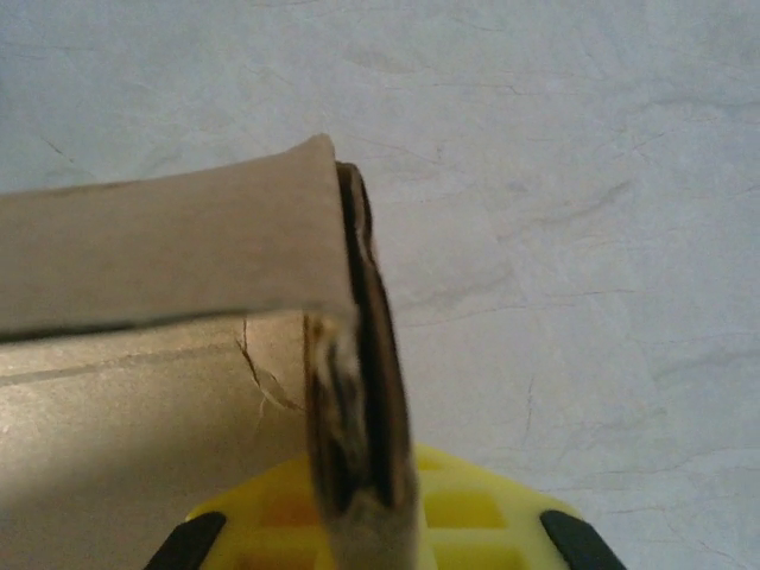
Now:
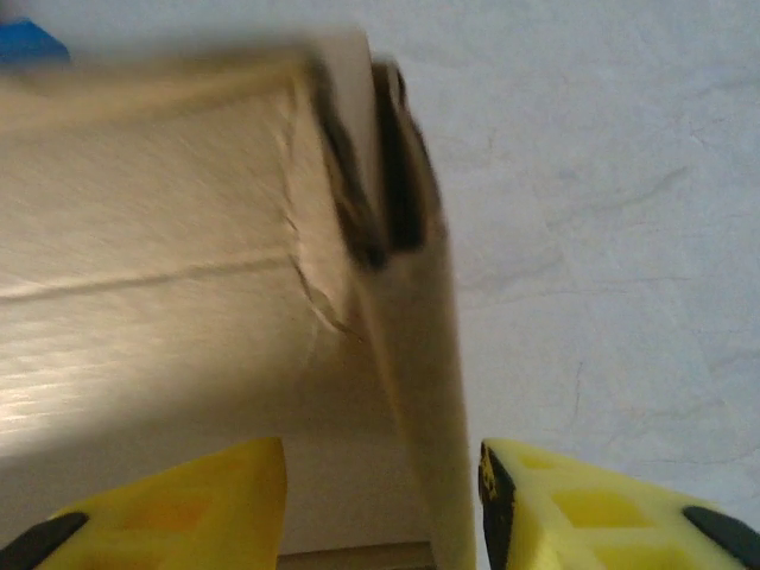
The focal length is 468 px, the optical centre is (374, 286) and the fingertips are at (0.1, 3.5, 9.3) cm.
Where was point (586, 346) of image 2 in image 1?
[536, 361]
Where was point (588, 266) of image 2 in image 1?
[538, 280]
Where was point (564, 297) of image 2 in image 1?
[515, 312]
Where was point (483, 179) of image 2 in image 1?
[432, 191]
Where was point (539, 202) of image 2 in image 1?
[489, 215]
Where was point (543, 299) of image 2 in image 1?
[494, 315]
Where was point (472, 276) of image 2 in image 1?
[421, 292]
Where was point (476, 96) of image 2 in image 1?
[424, 105]
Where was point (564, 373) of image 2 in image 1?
[516, 389]
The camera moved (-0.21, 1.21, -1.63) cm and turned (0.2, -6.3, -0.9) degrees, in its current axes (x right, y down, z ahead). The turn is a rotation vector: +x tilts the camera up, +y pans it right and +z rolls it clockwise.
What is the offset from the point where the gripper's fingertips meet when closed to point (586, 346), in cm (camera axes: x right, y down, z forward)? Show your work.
Same point in image 1: (536, 361)
Lens distortion: small
Without the rotation = (536, 361) rotated by (-0.2, 6.3, 0.9) degrees = (595, 369)
Shift in y = 369 - 346 = 23 px
Pixels from centre = 369 - 286 = 83 px
Depth = (focal length * move down - pixels from centre * move ahead) / shift = (468 * 1.21 - 83 * (-1.63)) / 23 = (566.28 - (-135.29)) / 23 = 701.57 / 23 = 30.5 cm
Right of the camera = (x - centre x) * depth / focal length = (586 - 374) * 30.5 / 468 = 13.8 cm
Down from the camera = (y - centre y) * depth / focal length = (346 - 286) * 30.5 / 468 = 3.9 cm
From the fingertips = (right, down, depth) - fingertips = (13.8, 3.9, 30.5) - (0.1, 3.5, 9.3) = (13.7, 0.4, 21.2) cm
Would closing now pinch that exact spot? no
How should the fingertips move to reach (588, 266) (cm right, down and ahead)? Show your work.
Same point in image 1: (538, 280)
Lens distortion: small
Without the rotation = (538, 280) rotated by (-0.2, 6.3, 0.9) degrees = (598, 285)
Shift in y = 285 - 266 = 19 px
Pixels from centre = 285 - 286 = -1 px
Depth = (focal length * move down - pixels from centre * move ahead) / shift = (468 * 1.21 - (-1) * (-1.63)) / 19 = (566.28 - 1.63) / 19 = 564.65 / 19 = 29.7 cm
Right of the camera = (x - centre x) * depth / focal length = (588 - 374) * 29.7 / 468 = 13.6 cm
Down from the camera = (y - centre y) * depth / focal length = (266 - 286) * 29.7 / 468 = -1.3 cm
From the fingertips = (right, down, depth) - fingertips = (13.6, -1.3, 29.7) - (0.1, 3.5, 9.3) = (13.5, -4.8, 20.4) cm
Would closing now pinch that exact spot? no
